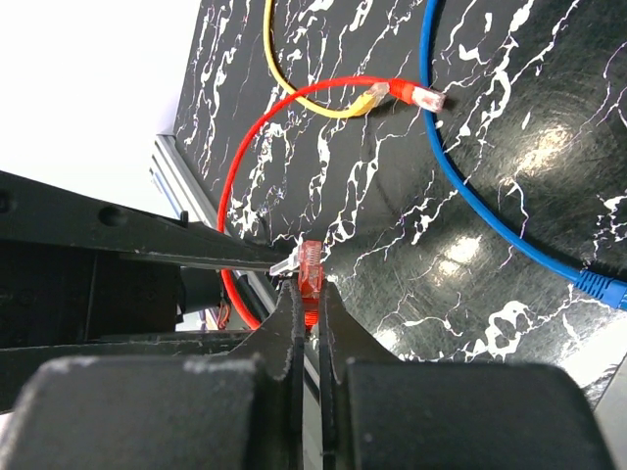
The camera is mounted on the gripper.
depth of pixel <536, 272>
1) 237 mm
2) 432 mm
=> 1
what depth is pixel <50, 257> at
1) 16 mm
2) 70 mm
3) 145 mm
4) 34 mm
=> 3
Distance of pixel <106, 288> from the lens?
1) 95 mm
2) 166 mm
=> 2
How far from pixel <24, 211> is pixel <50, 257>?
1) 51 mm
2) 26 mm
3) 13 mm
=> 2
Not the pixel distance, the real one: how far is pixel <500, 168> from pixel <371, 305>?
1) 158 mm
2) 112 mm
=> 1
